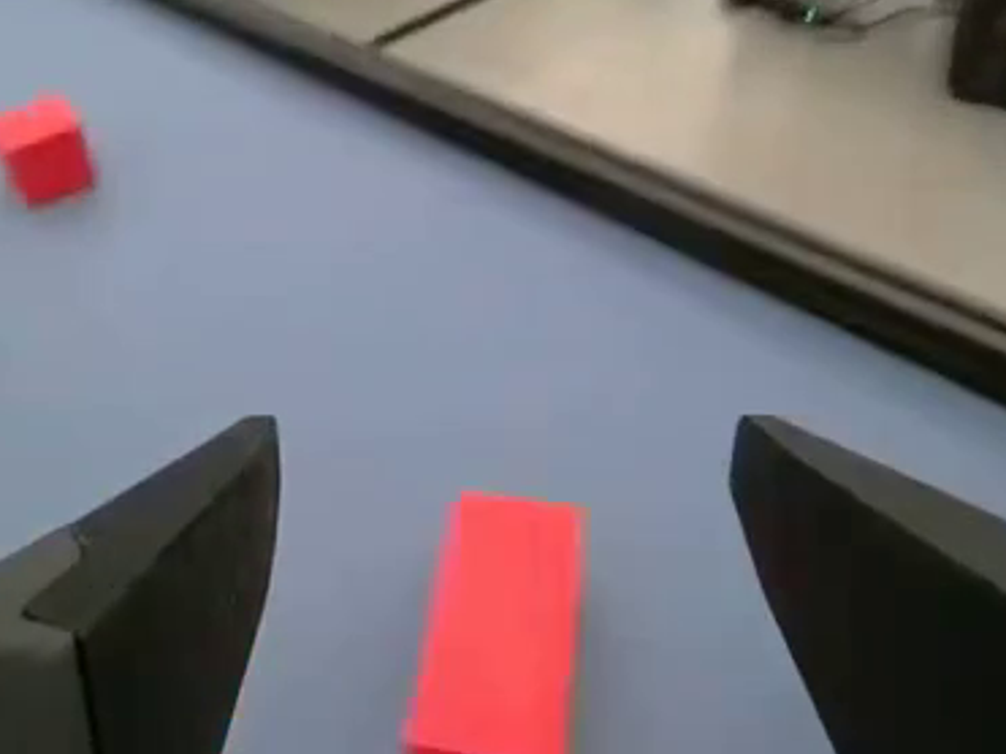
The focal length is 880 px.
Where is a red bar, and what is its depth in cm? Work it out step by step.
Position in the image: (497, 627)
Opposite edges: (426, 635), (574, 648)
Apparent size = √((574 − 426)² + (648 − 635)²) = 149 px
Physical size ≈ 3.1 cm
Distance from the camera = focal length × physical size ÷ apparent size = 880 × 3.1 ÷ 149 = 18.3 cm
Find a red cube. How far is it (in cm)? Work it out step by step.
Position in the image: (42, 153)
Opposite edges: (25, 105), (61, 199)
Apparent size = √((61 − 25)² + (199 − 105)²) = 101 px
Physical size ≈ 4.0 cm
Distance from the camera = focal length × physical size ÷ apparent size = 880 × 4.0 ÷ 101 = 34.9 cm
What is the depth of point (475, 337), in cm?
29.1
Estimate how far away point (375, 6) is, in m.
2.327
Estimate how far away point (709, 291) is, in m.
0.304
